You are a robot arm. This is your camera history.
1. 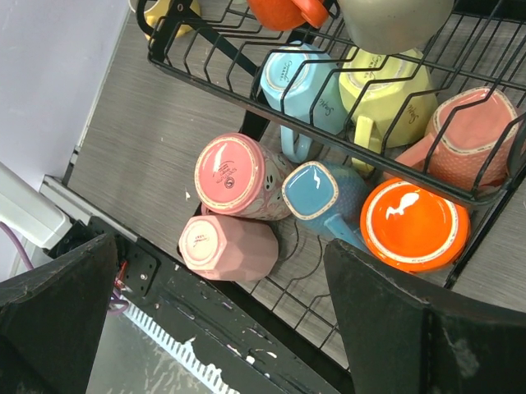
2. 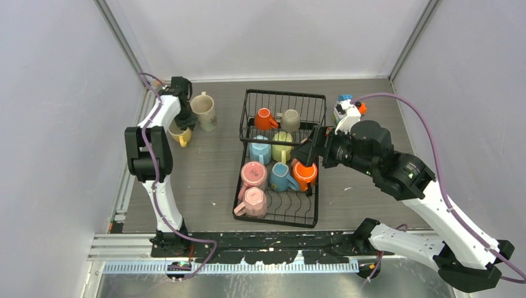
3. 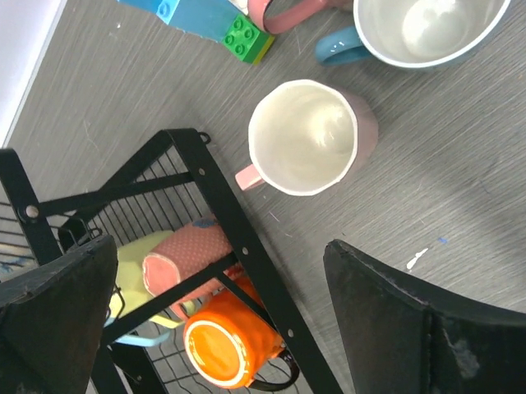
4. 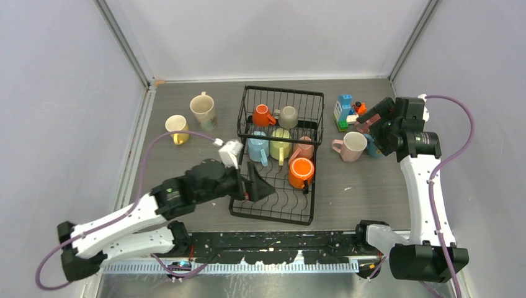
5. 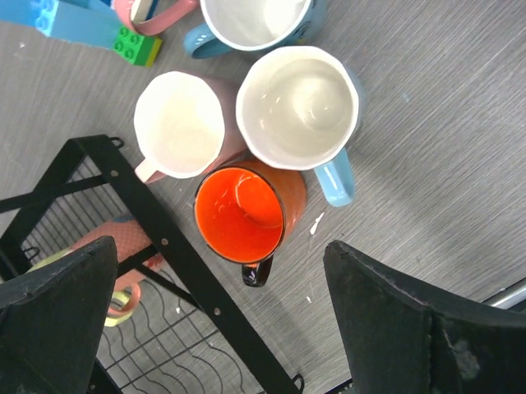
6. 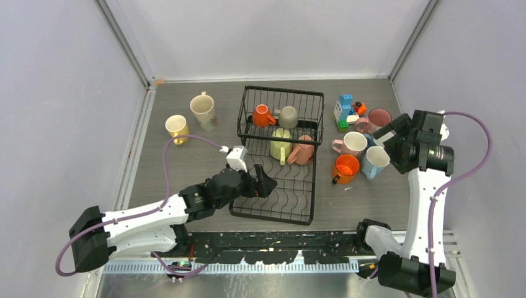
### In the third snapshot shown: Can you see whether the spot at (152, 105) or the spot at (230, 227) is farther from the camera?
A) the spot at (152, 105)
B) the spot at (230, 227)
A

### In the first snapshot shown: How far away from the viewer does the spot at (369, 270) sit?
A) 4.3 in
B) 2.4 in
A

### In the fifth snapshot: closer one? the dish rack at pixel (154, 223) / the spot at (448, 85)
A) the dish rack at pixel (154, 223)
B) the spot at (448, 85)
B

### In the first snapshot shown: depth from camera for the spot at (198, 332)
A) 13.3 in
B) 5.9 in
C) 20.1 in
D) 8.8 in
C

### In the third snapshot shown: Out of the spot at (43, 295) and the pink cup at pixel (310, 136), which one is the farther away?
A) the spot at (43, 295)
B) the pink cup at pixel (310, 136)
B

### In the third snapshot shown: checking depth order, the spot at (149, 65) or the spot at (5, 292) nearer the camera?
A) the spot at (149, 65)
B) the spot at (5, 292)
B

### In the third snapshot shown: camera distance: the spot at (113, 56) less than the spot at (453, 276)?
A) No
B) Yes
A

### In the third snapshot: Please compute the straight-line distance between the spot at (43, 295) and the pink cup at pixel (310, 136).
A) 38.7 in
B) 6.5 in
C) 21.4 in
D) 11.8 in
D

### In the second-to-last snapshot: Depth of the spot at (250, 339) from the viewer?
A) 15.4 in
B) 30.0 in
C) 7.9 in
A

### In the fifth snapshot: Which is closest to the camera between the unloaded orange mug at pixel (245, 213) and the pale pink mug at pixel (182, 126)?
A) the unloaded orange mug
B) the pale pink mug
B

